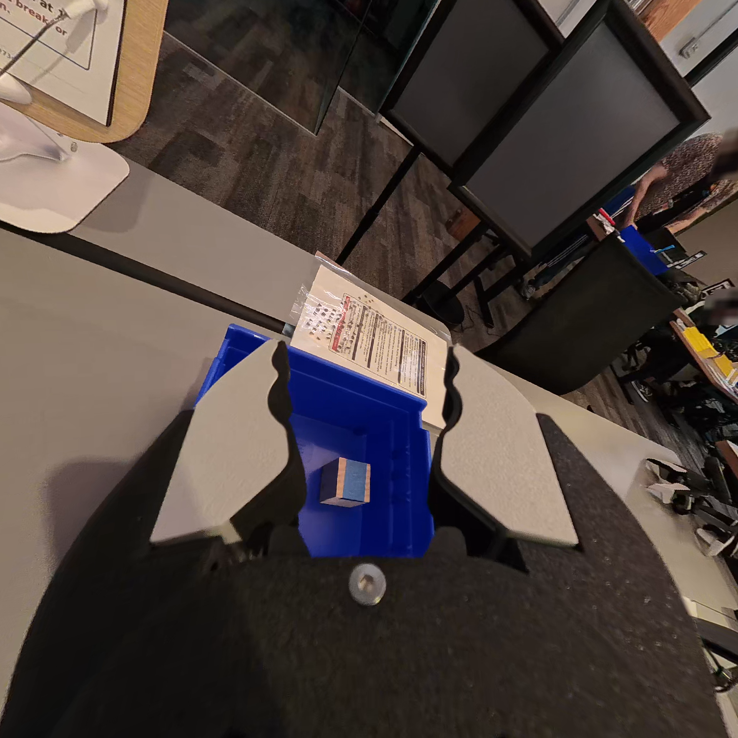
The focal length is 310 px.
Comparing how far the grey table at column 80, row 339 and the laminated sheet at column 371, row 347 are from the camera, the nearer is the grey table.
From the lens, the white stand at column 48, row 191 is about three hundred seventeen millimetres away.
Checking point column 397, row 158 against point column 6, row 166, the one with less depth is point column 6, row 166.
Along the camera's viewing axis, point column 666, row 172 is two thousand one hundred twenty-five millimetres out.
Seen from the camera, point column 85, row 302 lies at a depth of two hundred ninety-three millimetres.
